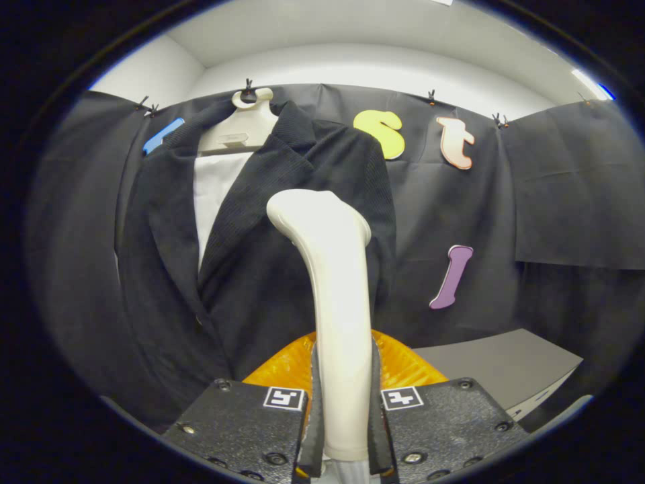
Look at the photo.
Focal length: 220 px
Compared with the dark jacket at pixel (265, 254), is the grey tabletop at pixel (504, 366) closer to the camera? no
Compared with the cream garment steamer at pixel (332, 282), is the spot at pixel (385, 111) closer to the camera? no
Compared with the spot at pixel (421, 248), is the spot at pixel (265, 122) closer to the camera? yes
